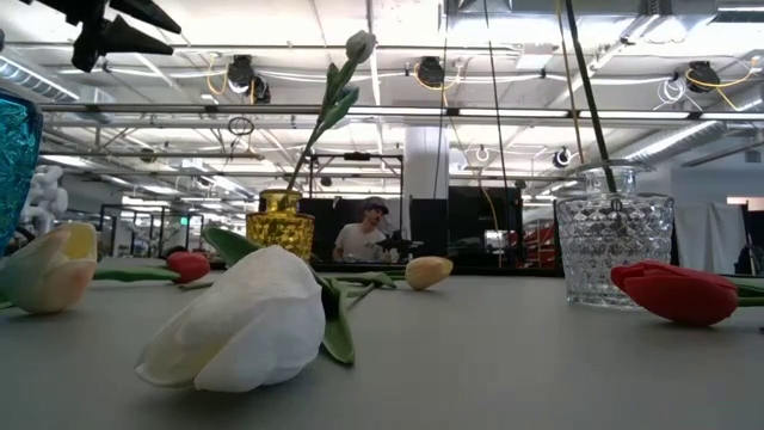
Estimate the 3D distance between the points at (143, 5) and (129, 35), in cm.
5.4
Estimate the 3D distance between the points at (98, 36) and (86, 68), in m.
0.051
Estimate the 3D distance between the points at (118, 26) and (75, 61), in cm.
6.9
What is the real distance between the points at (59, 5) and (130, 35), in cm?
7.2
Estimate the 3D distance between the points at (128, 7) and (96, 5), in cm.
4.1
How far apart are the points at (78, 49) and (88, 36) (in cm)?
2.2
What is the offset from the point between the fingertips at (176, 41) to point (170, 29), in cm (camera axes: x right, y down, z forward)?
0.4, -0.5, -2.2
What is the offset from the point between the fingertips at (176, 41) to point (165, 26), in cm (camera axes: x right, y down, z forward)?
0.1, -0.6, -2.7
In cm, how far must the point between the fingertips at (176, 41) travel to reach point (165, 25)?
2.9
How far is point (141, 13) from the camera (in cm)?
45.3
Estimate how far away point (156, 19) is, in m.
0.465
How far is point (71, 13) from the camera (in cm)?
44.1
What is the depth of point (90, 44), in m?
0.481
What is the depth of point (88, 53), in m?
0.481
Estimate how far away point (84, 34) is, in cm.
48.5
